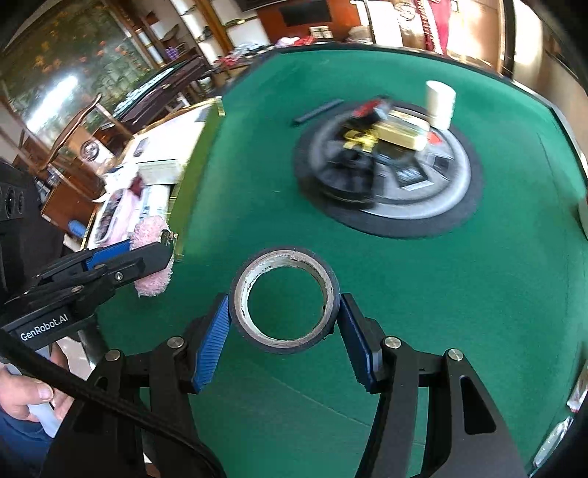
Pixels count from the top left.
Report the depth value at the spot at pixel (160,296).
~23.6 cm
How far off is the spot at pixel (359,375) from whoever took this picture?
~7.2 cm
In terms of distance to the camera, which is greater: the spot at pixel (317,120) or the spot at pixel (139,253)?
The spot at pixel (317,120)
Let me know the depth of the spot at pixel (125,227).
~25.7 cm
